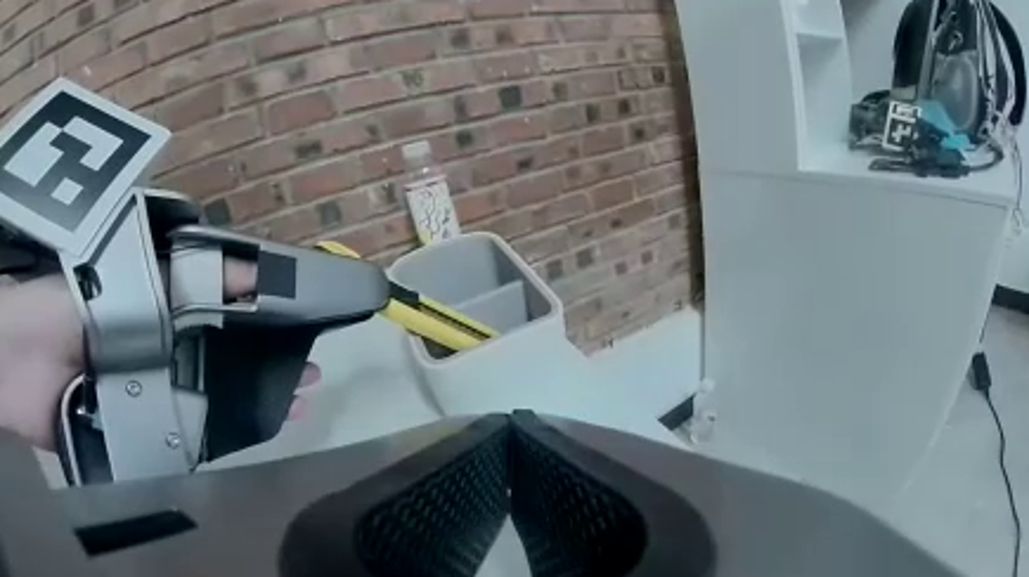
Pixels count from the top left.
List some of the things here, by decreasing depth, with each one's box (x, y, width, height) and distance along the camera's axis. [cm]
- clear plastic bottle: [688, 378, 29, 67]; 88.1 cm
- clear plastic bottle: [402, 142, 59, 104]; 50.5 cm

